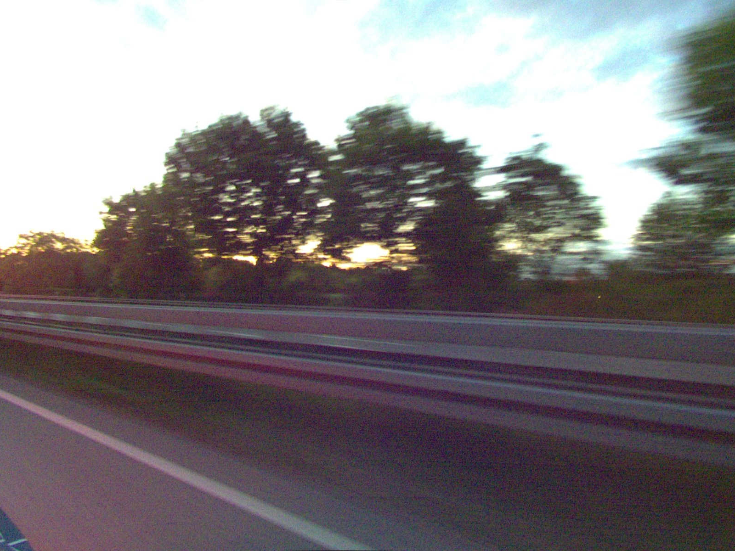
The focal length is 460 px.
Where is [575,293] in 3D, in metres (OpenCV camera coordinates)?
(8.11, 0.69, 18.41)

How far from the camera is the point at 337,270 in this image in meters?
30.0

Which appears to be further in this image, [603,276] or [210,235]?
[210,235]

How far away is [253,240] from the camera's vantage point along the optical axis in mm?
34036

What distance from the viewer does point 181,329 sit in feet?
25.4

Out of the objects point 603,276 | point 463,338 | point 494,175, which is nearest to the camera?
point 463,338

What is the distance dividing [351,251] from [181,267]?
19.1m

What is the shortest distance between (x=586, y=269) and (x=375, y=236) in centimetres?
890

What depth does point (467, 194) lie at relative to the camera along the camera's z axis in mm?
21850

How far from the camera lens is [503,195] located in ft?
72.9

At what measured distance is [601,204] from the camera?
19.3 meters

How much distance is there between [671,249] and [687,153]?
51.5 ft

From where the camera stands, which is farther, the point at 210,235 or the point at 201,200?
the point at 210,235

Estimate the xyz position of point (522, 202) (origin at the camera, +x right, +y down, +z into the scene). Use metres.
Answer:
(6.23, -2.87, 18.82)

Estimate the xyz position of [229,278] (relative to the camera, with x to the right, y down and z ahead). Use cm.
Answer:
(-1091, 24, 3555)

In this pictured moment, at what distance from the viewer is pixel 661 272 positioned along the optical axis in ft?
93.6

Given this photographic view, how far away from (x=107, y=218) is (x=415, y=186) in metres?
35.1

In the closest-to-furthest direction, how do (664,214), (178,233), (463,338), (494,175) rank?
(463,338) → (494,175) → (664,214) → (178,233)

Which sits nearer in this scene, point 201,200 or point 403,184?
point 403,184

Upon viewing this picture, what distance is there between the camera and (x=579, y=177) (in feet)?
63.7

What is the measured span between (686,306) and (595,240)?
4.75m

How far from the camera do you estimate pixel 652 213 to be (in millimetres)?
30597

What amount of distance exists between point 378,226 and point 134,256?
88.5 ft
